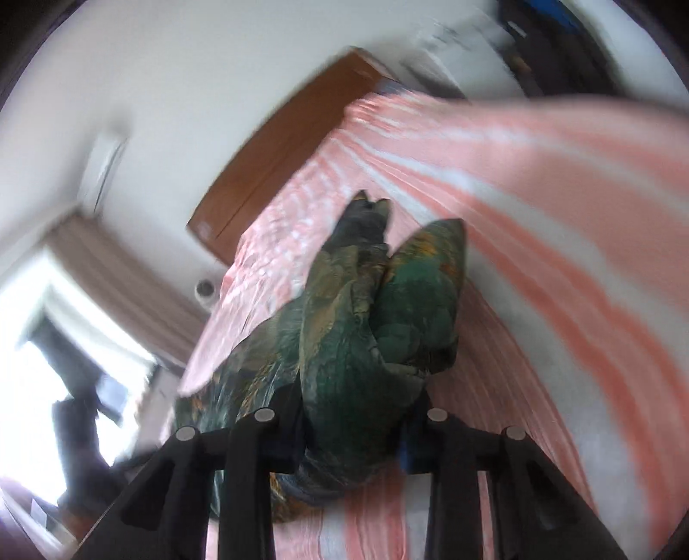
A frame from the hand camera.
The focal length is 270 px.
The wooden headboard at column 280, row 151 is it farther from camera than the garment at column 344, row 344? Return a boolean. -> true
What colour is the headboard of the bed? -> The headboard is brown.
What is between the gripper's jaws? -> A bunched-up piece of camouflage-patterned cloth is between the jaws.
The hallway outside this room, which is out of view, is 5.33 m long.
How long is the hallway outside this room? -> The hallway is 5.33 m long.
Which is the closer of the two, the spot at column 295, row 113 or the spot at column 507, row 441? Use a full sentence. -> Of the spot at column 295, row 113 and the spot at column 507, row 441, the camera is closer to the spot at column 507, row 441.
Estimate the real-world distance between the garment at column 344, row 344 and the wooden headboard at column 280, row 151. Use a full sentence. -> A string stretched from the garment at column 344, row 344 to the wooden headboard at column 280, row 151 would measure 1.736 metres.
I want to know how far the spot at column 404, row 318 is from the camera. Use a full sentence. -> The camera is separated from the spot at column 404, row 318 by 0.100 metres.
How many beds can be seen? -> One bed.
